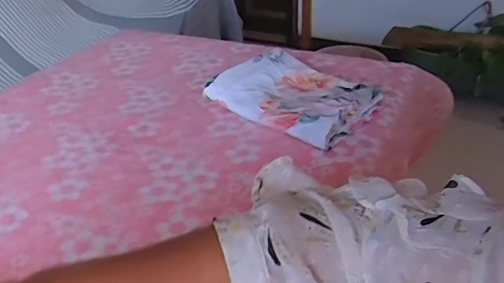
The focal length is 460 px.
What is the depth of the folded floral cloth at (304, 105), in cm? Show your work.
Edge pixels: (203, 89), (383, 97)
Real size ≈ 25.9 cm
Apparent size = √((383 − 203)² + (97 − 89)²) = 180 px
Distance from the camera = focal length × real size ÷ apparent size = 460 × 25.9 ÷ 180 = 66.2 cm
